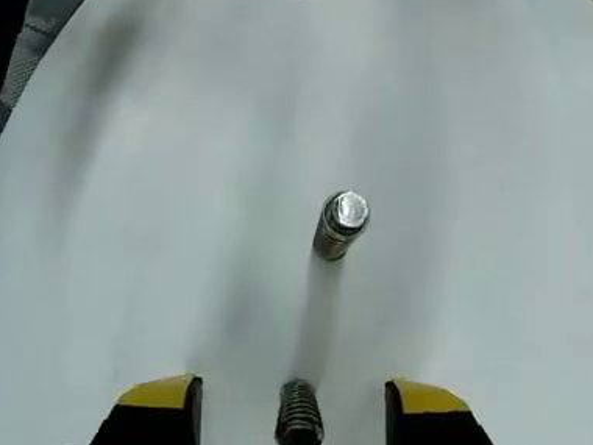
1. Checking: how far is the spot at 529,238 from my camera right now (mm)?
approximately 159 millimeters
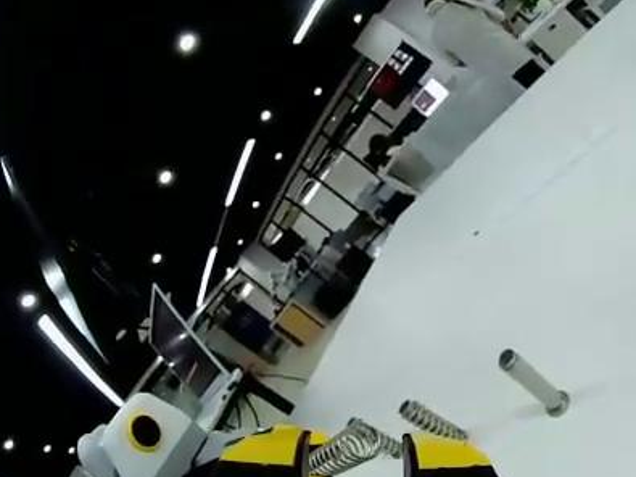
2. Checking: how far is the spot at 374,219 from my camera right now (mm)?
approximately 5610 millimeters
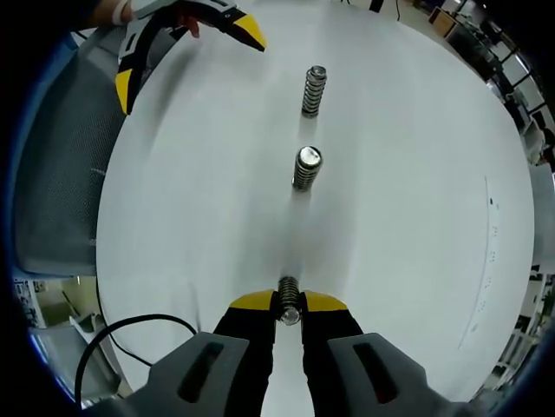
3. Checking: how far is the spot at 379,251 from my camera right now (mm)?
approximately 146 millimeters
